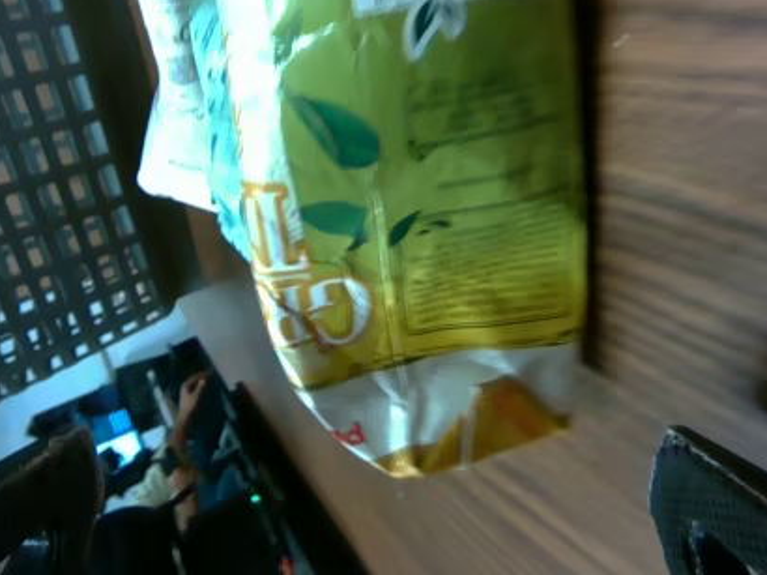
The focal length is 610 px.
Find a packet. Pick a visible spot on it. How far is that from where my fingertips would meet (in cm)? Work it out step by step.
Where the fingertips would meet: at (371, 458), depth ≈ 9.5 cm
Packet: at (391, 0), depth ≈ 8.6 cm
Ahead = object depth − fingertip depth = 8.6 − 9.5 = -0.9 cm
Right of the fingertips ≈ 0.3 cm
Down from the fingertips ≈ -6.8 cm
Distance = √(ahead² + right² + down²) = √((-0.9)² + 0.3² + (-6.8)²) = 6.9 cm
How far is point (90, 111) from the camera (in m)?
0.471
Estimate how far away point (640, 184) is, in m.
0.104
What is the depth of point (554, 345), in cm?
11.9
